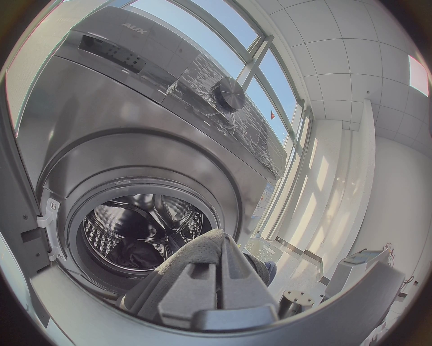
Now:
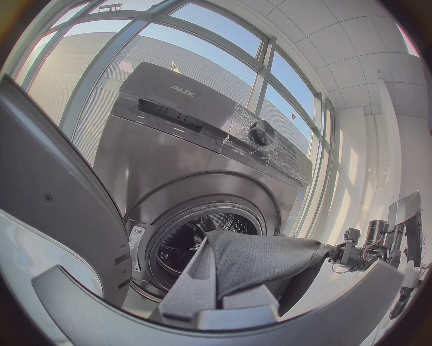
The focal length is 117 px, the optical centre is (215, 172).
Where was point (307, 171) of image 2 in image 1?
[280, 161]
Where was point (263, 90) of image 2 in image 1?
[247, 81]
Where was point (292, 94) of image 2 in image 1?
[275, 94]
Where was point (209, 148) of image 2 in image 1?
[147, 96]
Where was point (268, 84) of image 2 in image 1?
[253, 78]
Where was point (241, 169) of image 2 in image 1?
[194, 136]
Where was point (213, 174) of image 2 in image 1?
[148, 134]
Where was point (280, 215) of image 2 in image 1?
[243, 208]
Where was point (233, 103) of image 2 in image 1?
[196, 51]
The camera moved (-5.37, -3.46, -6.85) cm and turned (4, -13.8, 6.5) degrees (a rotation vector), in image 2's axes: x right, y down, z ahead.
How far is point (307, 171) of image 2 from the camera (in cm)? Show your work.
Same point in image 1: (280, 161)
Lens distortion: too large to triangulate
Depth by eye ≈ 33.8 cm
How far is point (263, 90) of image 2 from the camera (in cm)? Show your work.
Same point in image 1: (247, 81)
Lens distortion: too large to triangulate
Depth by eye ≈ 100.9 cm
